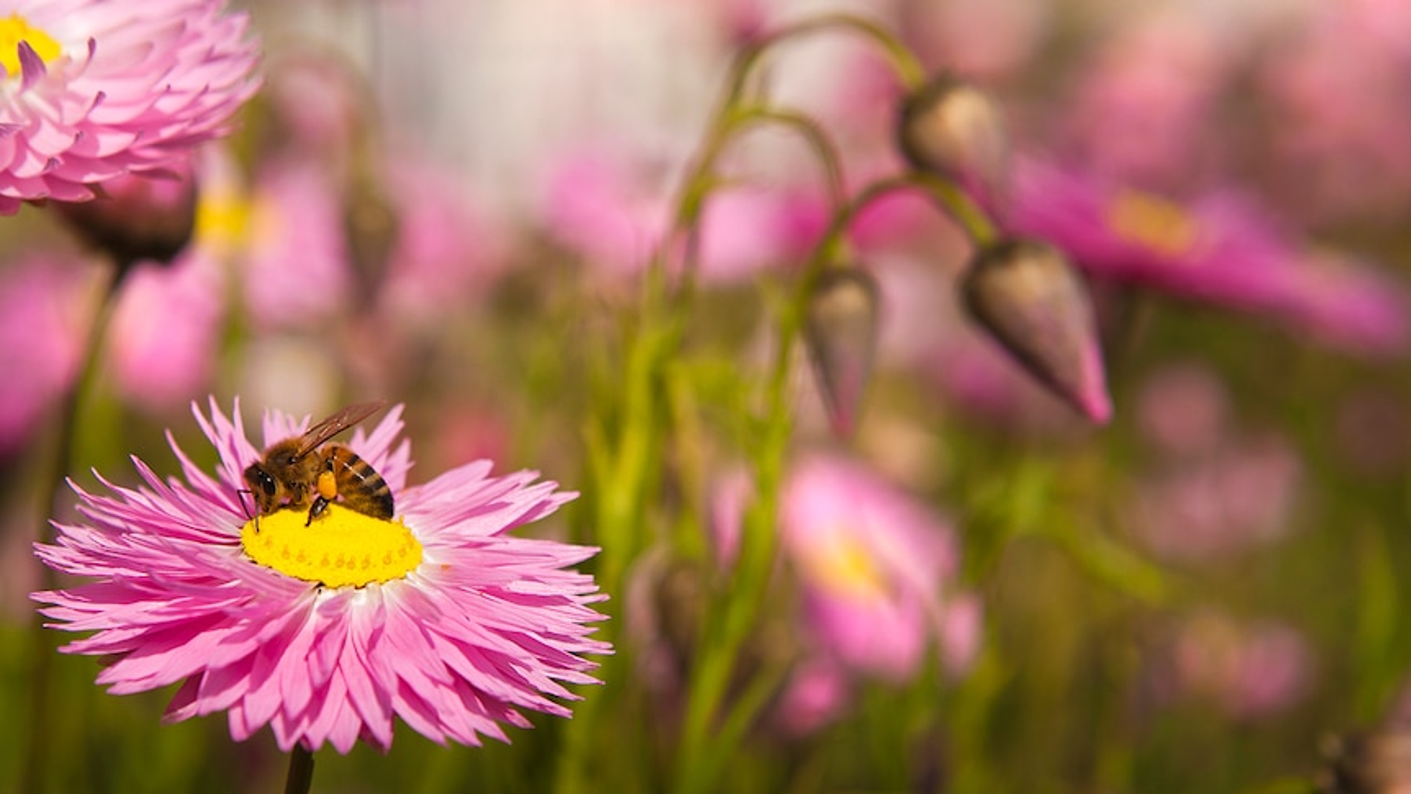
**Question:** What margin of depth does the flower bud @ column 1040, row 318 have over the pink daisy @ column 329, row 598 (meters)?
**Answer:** 0.057

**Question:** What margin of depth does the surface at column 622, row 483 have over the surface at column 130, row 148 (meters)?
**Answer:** 0.053

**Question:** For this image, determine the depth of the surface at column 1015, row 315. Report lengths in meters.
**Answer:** 0.222

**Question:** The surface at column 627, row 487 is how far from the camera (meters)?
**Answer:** 0.230

